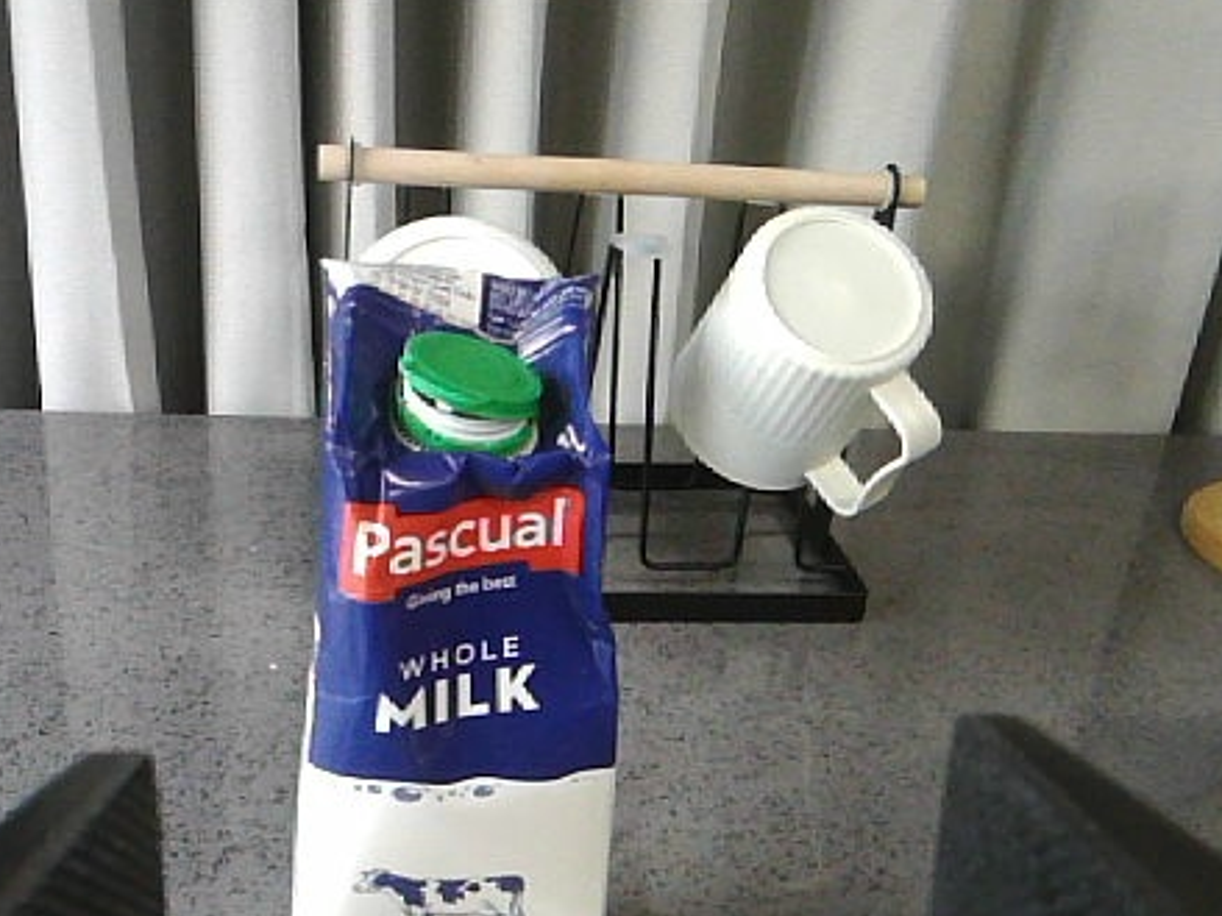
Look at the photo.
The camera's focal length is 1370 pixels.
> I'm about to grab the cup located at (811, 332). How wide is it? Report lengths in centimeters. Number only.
10
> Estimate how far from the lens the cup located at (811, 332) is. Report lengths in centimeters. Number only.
50
